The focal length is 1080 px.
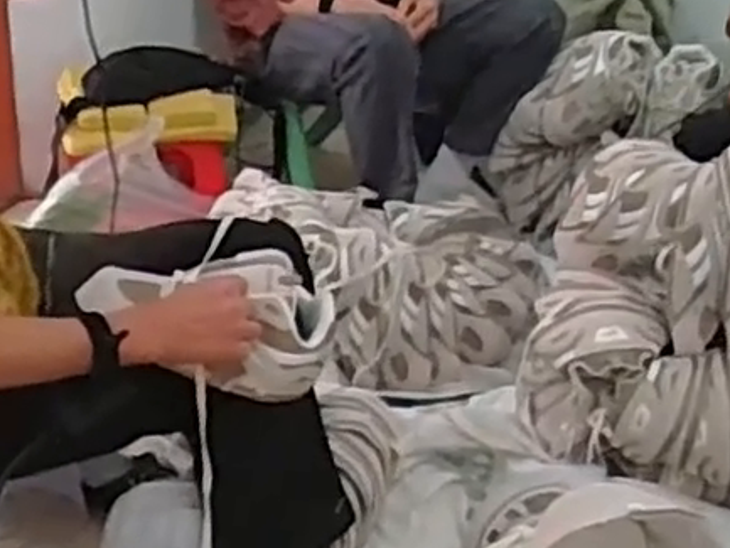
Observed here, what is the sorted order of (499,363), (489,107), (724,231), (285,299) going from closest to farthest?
(285,299), (724,231), (499,363), (489,107)

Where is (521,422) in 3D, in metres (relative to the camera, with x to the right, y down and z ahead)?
(0.206, 0.194, 1.414)

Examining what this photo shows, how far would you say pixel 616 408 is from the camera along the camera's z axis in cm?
126.5

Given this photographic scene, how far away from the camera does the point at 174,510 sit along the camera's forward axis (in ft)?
3.684

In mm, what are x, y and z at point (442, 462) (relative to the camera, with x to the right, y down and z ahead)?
(100, 243, 1398)

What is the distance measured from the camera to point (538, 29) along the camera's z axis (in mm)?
1871

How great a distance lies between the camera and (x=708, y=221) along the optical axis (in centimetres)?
120.0

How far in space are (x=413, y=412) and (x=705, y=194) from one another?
1.620 feet

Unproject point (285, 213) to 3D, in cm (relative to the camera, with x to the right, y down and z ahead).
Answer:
(-11.6, -9.0, 159.1)

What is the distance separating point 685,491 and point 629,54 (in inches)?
32.29

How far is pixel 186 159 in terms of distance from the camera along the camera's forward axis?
75.74 inches

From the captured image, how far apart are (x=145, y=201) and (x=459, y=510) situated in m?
0.837

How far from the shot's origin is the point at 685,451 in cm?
125.6

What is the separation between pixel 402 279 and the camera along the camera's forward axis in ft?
4.910

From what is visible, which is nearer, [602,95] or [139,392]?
[139,392]

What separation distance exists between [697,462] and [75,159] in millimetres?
1068

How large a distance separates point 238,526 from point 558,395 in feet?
1.601

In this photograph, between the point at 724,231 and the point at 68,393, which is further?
the point at 724,231

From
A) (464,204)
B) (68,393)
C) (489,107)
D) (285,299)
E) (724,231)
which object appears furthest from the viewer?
(489,107)

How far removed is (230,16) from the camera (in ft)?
6.236

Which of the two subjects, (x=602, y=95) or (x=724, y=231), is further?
(x=602, y=95)

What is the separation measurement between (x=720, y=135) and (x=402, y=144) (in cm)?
55.7

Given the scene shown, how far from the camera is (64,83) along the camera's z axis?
1869mm
